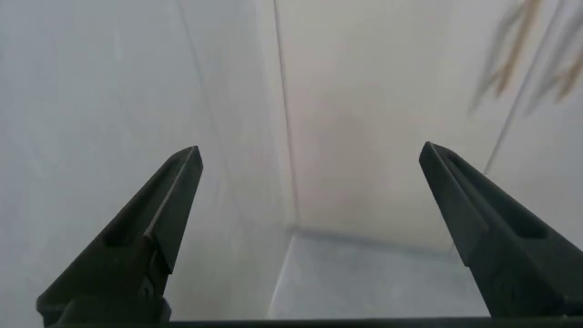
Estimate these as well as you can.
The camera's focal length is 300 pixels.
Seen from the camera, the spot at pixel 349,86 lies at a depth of 483 mm.
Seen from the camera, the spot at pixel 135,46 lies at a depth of 276 mm.
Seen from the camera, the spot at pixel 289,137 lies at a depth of 580 mm.
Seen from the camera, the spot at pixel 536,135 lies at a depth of 456 mm.
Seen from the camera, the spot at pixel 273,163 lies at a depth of 606 mm.
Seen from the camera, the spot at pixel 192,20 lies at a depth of 339 mm.
